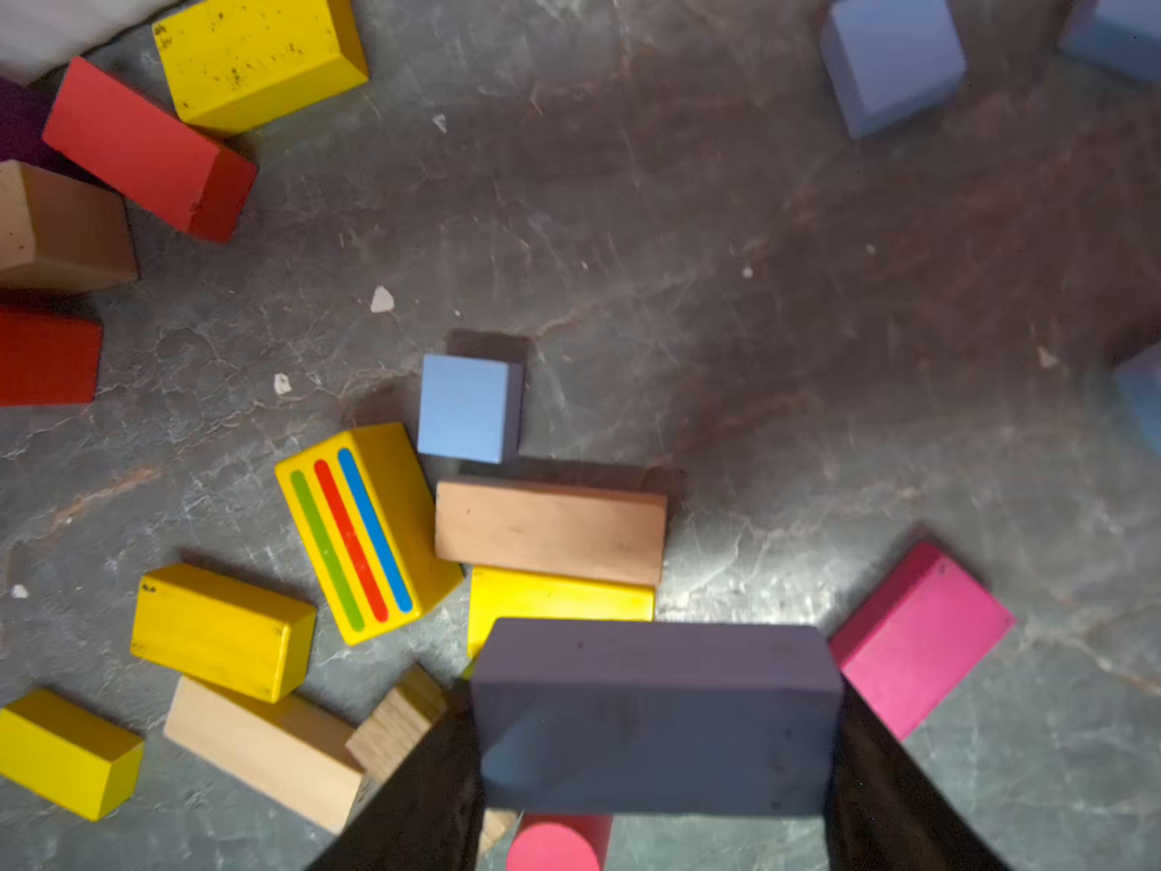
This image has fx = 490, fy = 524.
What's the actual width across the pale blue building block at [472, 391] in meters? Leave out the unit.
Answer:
0.031
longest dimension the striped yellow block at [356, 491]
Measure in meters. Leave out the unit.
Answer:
0.056
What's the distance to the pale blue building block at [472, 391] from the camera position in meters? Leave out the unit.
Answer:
0.154
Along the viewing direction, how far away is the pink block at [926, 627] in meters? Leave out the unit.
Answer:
0.144
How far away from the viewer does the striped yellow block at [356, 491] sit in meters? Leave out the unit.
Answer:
0.146
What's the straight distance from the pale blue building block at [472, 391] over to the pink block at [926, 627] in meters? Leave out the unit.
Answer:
0.153
